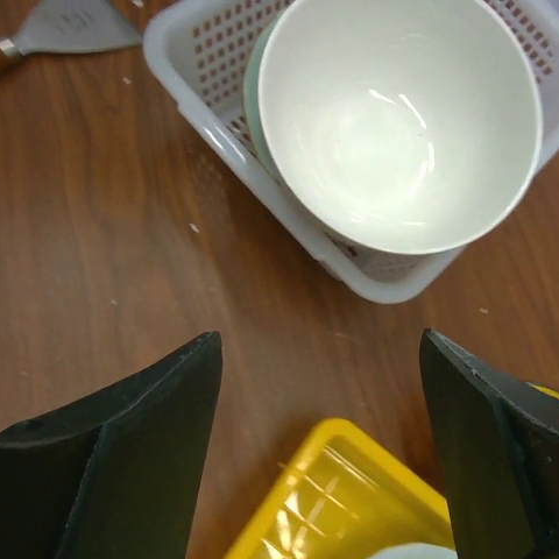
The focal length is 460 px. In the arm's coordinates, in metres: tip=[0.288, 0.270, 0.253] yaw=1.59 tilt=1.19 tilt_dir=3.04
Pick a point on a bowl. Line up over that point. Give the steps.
Bowl: at (401, 110)
Going straight down, the gripper lands at: (233, 390)
Error right in the picture: about 0.098 m
Error up in the picture: about 0.198 m
Picture right, in the arm's axes = (cos(yaw), sin(yaw)) = (cos(1.59), sin(1.59)) = (-0.019, 1.000)
Picture up, in the arm's axes = (-sin(yaw), cos(yaw)) = (-1.000, -0.019)
Move = error right * picture right + error up * picture up = 0.098 * (-0.019, 1.000) + 0.198 * (-1.000, -0.019) = (-0.200, 0.094) m
Target = tip + move = (0.288, 0.270) + (-0.200, 0.094) = (0.088, 0.364) m
Length of the move = sqrt((-0.200)^2 + 0.094^2) = 0.221 m
Lined up to begin with (within 0.02 m)? 0.221 >= 0.02, so no
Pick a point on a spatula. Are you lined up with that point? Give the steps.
Spatula: at (62, 26)
Going straight down, the gripper lands at: (233, 390)
Error right in the picture: about -0.169 m
Error up in the picture: about 0.307 m
Picture right, in the arm's axes = (cos(yaw), sin(yaw)) = (cos(1.59), sin(1.59)) = (-0.019, 1.000)
Picture up, in the arm's axes = (-sin(yaw), cos(yaw)) = (-1.000, -0.019)
Move = error right * picture right + error up * picture up = -0.169 * (-0.019, 1.000) + 0.307 * (-1.000, -0.019) = (-0.304, -0.175) m
Target = tip + move = (0.288, 0.270) + (-0.304, -0.175) = (-0.016, 0.095) m
Length of the move = sqrt((-0.304)^2 + (-0.175)^2) = 0.351 m
Lined up (within 0.02 m)? 0.351 >= 0.02, so no
